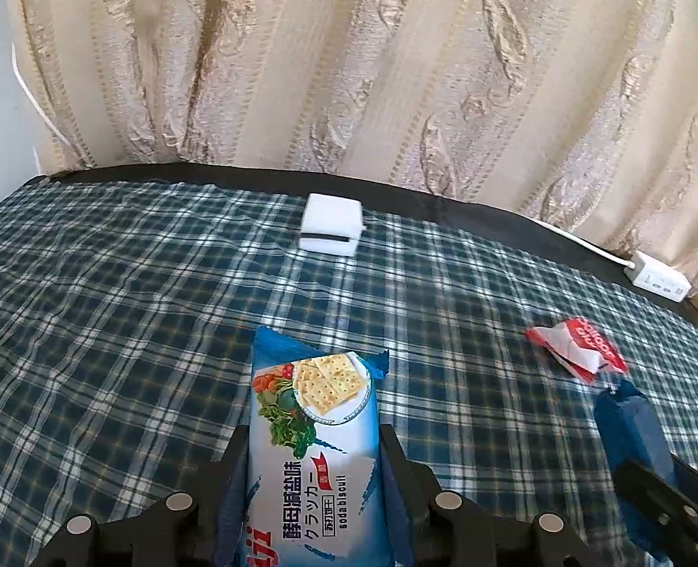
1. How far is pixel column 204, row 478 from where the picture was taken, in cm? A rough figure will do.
7 centimeters
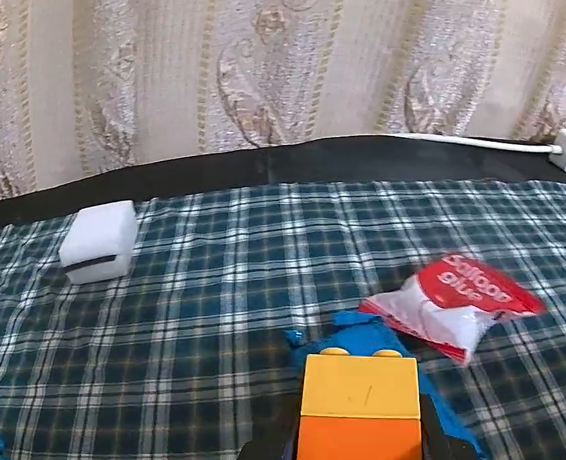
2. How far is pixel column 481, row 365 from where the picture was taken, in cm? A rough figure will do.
17 centimeters
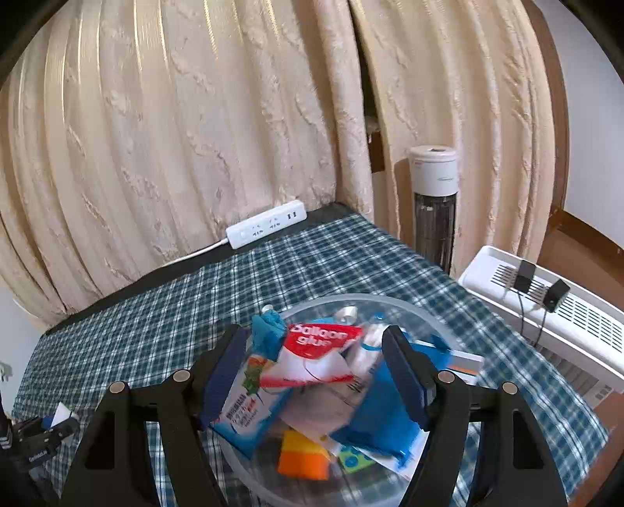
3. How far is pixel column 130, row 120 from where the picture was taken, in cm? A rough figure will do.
32 centimeters
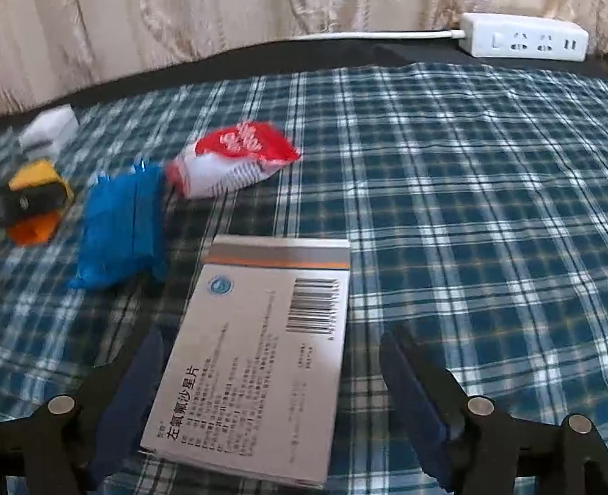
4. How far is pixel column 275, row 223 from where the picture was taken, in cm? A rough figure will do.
20 centimeters
